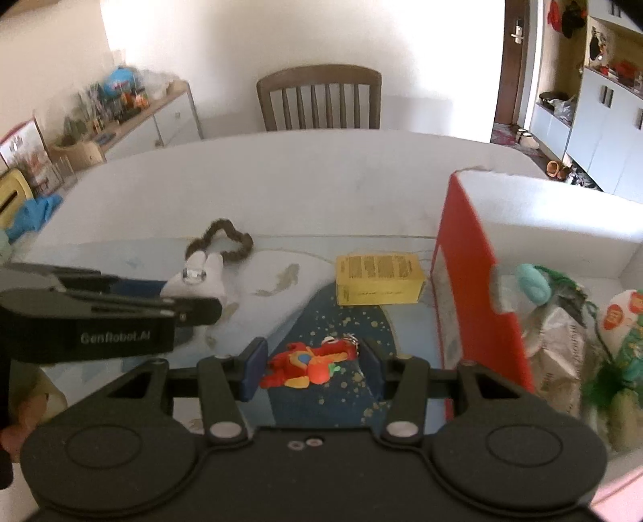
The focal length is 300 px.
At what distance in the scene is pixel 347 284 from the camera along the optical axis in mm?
232

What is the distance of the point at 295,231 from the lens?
0.33m

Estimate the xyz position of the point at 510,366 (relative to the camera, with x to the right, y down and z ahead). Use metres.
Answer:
(0.083, 0.039, 0.104)

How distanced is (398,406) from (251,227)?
298 millimetres

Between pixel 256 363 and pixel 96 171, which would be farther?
pixel 96 171

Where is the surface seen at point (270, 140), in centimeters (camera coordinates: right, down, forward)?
(-8.1, -23.8, 49.1)

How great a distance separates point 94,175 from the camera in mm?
547

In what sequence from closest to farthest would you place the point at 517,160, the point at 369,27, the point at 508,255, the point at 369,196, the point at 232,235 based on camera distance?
the point at 508,255, the point at 232,235, the point at 369,196, the point at 517,160, the point at 369,27

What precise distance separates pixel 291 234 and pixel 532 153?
270.0 centimetres

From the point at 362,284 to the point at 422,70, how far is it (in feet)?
3.58

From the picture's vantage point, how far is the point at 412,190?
358 mm

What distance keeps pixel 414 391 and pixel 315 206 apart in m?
0.30

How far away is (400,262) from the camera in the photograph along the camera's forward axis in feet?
0.79

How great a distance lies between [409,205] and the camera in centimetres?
33.7

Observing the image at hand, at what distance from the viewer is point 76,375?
220 millimetres

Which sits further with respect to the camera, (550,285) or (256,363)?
(550,285)

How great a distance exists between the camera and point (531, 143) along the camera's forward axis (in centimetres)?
196.1

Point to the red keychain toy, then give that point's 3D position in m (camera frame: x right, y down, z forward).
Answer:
(310, 363), at (-0.003, 0.039, 0.125)
